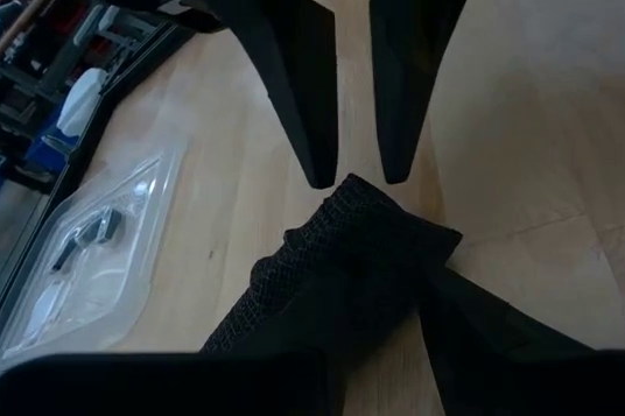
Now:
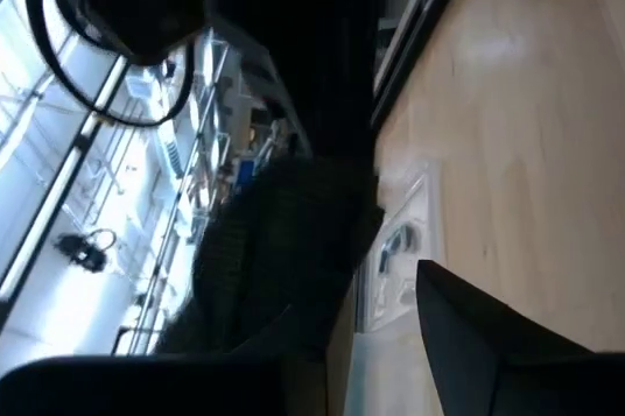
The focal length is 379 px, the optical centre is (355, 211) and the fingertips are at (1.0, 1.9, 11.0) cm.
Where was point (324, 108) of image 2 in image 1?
out of view
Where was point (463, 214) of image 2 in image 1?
[196, 204]
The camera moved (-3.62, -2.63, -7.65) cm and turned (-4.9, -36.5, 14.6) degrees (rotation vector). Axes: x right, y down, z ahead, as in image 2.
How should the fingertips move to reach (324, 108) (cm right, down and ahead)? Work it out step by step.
Same point in image 1: out of view, so can't triangulate
Depth ≈ 12.9 cm
Right of the camera = (x - centre x) · depth / focal length = (324 - 355) · 12.9 / 379 = -1.1 cm
Down from the camera = (y - centre y) · depth / focal length = (108 - 211) · 12.9 / 379 = -3.5 cm
Offset = (right, down, depth) - fingertips = (-1.1, -3.5, 12.9) - (1.0, 1.9, 11.0) = (-2.1, -5.4, 1.9) cm
If I closed now, would that point be between the fingertips? no
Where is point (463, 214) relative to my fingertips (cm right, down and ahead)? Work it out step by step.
Same point in image 1: (196, 204)
Lens distortion: small
With the camera's turn undone = (196, 204) rotated by (4.9, 36.5, -14.6) degrees = (444, 180)
Disparity in y = 180 - 214 = -34 px
Pixels from centre = 180 - 211 = -31 px
Depth = (focal length · move down - pixels from centre · move ahead) / disparity = (379 · (-2.63) - (-31) · (-7.65)) / (-34) = (-996.77 - 237.15) / (-34) = -1233.92 / (-34) = 36.3 cm
Right of the camera = (x - centre x) · depth / focal length = (463 - 355) · 36.3 / 379 = 10.3 cm
Down from the camera = (y - centre y) · depth / focal length = (214 - 211) · 36.3 / 379 = 0.3 cm
Offset = (right, down, depth) - fingertips = (10.3, 0.3, 36.3) - (1.0, 1.9, 11.0) = (9.3, -1.6, 25.3) cm
If I closed now, would that point be between the fingertips? no
